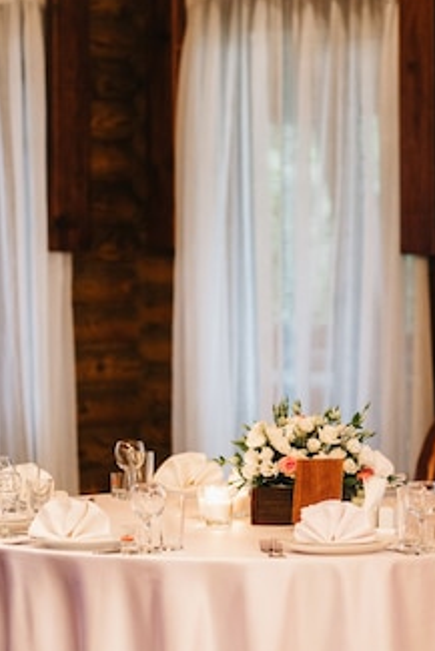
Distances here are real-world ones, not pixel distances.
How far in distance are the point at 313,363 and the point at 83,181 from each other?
1187 mm

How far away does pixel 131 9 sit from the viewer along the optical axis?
8.72 metres

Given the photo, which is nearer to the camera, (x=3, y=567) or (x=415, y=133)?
(x=3, y=567)

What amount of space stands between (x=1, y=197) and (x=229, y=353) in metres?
1.11

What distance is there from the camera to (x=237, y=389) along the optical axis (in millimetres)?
8429

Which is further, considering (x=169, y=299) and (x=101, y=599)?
(x=169, y=299)

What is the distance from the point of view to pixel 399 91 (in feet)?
26.2

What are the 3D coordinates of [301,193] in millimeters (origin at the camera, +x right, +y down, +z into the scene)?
(333, -523, 8250)

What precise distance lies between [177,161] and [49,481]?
322cm

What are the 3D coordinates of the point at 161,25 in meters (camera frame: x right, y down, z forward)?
(-0.23, -1.21, 8.47)

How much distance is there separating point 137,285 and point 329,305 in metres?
0.99

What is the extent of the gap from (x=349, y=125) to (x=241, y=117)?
0.47 metres

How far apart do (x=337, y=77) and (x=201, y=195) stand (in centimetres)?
74

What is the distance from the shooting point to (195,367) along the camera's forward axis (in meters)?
8.44

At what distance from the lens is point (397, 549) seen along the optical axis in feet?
15.7

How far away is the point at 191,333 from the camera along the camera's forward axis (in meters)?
8.46

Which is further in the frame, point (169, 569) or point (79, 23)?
point (79, 23)

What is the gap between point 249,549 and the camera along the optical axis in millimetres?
4833

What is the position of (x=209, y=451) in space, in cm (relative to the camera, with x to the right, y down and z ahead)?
(-3, 51, 843)

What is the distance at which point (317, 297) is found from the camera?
8269 millimetres

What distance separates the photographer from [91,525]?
4.94 meters
